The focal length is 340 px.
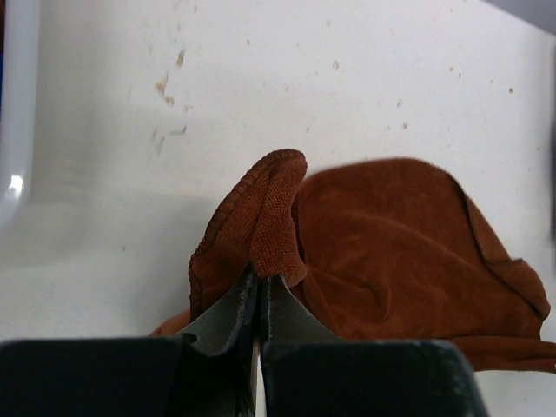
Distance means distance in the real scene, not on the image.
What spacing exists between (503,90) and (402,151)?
0.209 meters

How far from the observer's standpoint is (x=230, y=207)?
143 millimetres

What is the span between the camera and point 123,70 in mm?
282

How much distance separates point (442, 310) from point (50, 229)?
0.396m

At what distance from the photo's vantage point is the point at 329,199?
0.340 meters

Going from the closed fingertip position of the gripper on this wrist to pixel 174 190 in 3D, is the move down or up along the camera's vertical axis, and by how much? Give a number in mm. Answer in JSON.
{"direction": "up", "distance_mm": 42}

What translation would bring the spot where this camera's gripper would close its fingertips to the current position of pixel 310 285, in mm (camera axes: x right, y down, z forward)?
(33, 44, 167)

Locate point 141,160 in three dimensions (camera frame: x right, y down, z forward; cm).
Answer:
(-12.0, -4.3, 28.3)

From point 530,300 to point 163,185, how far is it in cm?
47.1

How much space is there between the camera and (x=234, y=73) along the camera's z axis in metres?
0.318

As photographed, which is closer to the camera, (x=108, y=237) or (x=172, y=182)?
(x=108, y=237)

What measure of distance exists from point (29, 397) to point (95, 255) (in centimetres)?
26.8

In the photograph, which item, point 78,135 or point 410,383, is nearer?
point 410,383

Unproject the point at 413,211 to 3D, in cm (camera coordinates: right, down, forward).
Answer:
(14.8, 0.0, 38.5)

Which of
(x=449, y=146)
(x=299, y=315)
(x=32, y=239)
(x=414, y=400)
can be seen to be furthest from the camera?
(x=449, y=146)

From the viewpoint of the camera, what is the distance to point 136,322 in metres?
0.274

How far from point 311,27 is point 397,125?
0.143m

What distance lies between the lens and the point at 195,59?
305mm

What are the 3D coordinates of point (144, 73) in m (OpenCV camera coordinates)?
(-0.119, -0.118, 0.288)

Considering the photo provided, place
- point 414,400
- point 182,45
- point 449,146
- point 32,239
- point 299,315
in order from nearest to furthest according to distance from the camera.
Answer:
point 414,400 < point 299,315 < point 32,239 < point 182,45 < point 449,146

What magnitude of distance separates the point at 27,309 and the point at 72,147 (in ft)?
0.414

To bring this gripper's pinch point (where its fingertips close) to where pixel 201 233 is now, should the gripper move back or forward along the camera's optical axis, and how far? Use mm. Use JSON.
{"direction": "forward", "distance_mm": 149}

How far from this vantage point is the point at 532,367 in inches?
16.92

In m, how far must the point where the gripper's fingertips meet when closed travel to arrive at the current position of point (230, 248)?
0.018

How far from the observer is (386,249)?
360 mm

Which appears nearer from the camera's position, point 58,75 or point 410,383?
point 410,383

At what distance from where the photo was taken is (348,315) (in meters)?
0.336
